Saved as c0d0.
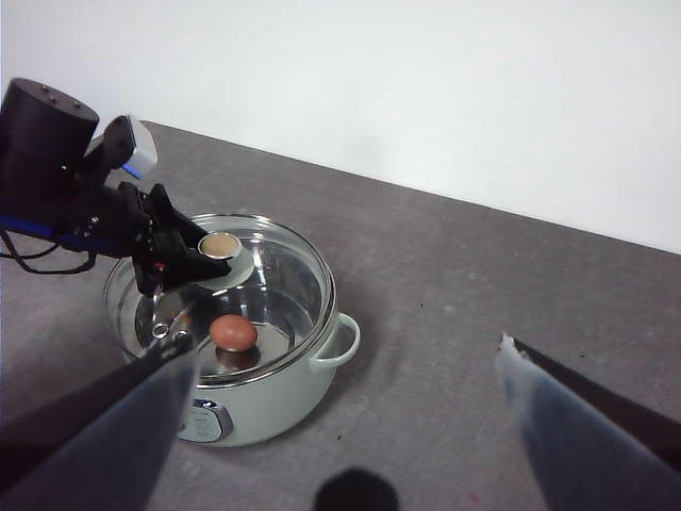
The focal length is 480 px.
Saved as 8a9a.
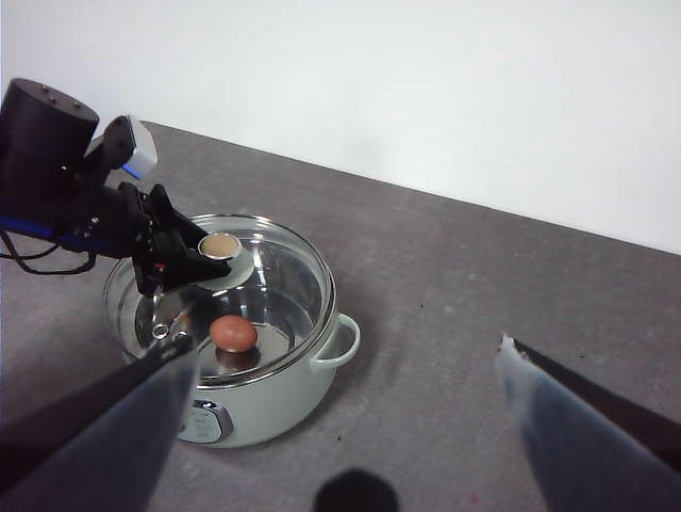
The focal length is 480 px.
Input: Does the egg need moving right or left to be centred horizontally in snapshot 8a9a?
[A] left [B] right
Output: [B] right
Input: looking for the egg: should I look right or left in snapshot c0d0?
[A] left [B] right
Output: [A] left
